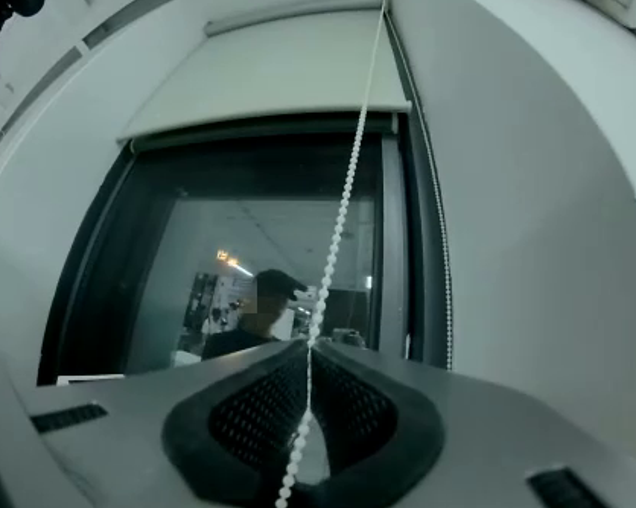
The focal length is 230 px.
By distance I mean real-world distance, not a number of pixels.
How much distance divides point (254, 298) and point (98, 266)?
44.9 centimetres

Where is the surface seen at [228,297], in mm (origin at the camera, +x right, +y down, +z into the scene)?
(-145, 74, 362)

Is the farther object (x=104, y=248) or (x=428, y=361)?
(x=104, y=248)

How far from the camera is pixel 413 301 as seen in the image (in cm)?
29.2

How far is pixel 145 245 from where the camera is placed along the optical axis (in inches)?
16.77

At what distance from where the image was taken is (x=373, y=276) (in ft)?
1.07

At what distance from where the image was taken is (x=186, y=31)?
54.0 centimetres

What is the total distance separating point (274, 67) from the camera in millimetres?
447

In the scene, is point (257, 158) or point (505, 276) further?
point (257, 158)

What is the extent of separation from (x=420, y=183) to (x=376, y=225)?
0.301ft

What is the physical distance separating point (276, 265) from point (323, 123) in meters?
0.28

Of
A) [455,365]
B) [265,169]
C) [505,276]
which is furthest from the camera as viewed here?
[265,169]

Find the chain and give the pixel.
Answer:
[344,200]

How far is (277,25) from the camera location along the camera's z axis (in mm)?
568

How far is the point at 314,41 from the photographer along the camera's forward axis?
478mm

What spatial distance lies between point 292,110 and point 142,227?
1.392 feet

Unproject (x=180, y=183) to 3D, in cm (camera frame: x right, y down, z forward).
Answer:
(-31.9, -15.7, 46.0)

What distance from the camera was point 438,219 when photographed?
0.29 meters
